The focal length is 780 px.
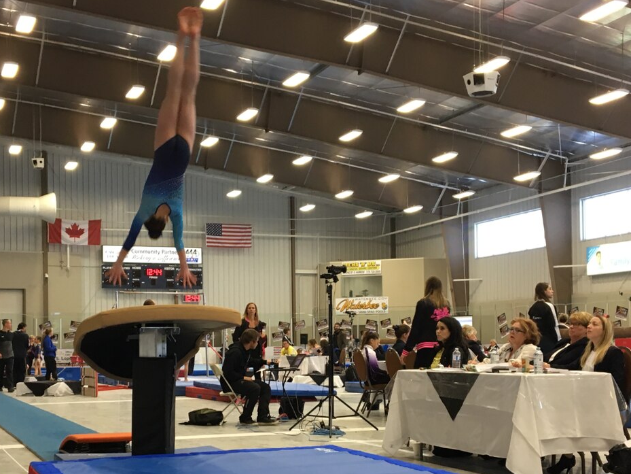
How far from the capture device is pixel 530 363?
577cm

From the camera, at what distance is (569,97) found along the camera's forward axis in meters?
15.8

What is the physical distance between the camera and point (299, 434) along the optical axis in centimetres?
797

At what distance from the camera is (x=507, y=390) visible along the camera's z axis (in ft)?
16.8

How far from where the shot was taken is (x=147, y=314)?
11.2ft

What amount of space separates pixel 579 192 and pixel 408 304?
6758 millimetres

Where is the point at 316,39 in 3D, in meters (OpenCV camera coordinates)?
(0.02, -3.38, 13.33)

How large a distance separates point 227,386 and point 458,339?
417cm

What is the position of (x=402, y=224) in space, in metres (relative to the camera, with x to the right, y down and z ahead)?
(3.25, -0.48, 29.11)

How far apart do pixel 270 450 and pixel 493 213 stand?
21.2 meters

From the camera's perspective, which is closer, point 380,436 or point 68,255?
point 380,436

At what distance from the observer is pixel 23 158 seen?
23.8m

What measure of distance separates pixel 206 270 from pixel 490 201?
955cm

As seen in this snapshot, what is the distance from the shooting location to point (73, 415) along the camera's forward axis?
1000 centimetres

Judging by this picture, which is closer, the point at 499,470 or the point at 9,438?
the point at 499,470

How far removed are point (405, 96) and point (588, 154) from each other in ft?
20.5

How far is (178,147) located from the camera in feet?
16.2

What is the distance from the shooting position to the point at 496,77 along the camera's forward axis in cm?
1186

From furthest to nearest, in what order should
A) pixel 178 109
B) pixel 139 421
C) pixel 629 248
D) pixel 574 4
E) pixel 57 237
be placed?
1. pixel 57 237
2. pixel 629 248
3. pixel 574 4
4. pixel 178 109
5. pixel 139 421

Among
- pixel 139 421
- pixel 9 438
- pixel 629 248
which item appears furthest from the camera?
pixel 629 248

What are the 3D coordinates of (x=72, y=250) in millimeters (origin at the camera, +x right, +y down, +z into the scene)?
(-7561, 422, 24260)

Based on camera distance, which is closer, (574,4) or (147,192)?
(147,192)

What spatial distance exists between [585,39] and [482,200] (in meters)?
11.1
